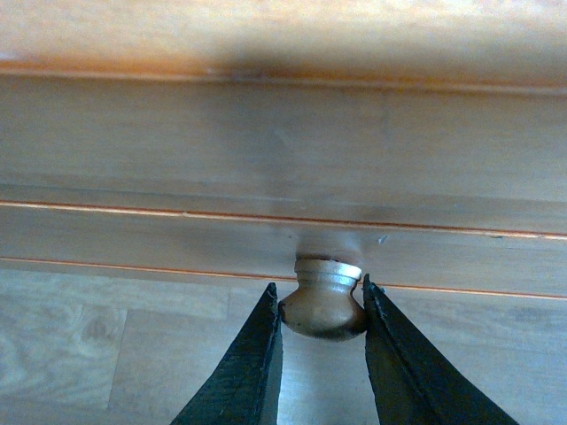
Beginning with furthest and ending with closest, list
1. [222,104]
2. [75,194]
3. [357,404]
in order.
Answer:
[357,404] > [75,194] > [222,104]

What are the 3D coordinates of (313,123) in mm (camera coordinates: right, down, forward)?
(4, -13, 48)

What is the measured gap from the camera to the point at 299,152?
5.4 centimetres

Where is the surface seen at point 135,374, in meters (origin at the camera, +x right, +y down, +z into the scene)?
(-0.163, 0.173, 0.381)

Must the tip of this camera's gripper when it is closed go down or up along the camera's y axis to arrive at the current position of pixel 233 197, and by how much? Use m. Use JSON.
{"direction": "up", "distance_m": 0.026}

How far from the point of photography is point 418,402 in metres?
0.06

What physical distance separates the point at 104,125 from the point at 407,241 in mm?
63

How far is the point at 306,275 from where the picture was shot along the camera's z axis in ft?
0.29

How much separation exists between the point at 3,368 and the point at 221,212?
46.9 cm

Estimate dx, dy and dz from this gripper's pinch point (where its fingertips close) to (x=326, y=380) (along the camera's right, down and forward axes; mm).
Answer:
(38, 154, 279)

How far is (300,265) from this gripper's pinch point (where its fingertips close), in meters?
0.01

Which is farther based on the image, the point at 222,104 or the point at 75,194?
the point at 75,194

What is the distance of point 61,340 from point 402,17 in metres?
0.47

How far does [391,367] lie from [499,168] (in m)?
0.04

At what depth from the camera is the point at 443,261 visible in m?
0.09

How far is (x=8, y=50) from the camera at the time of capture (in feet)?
0.14

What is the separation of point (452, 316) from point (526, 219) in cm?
38.1

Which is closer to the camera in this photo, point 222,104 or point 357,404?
point 222,104

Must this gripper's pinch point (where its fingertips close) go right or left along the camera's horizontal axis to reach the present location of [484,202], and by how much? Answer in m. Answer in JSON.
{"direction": "right", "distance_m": 0.027}

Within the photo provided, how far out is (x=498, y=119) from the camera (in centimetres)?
4.4

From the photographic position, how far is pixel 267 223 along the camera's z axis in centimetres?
7.4

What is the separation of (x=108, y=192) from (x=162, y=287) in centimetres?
37.2

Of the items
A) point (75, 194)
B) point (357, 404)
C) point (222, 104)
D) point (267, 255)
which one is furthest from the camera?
point (357, 404)

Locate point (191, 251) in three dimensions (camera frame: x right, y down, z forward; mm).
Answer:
(-25, 9, 97)

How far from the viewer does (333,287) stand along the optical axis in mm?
88

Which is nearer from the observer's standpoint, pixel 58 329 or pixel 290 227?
pixel 290 227

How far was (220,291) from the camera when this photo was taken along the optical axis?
1.354 ft
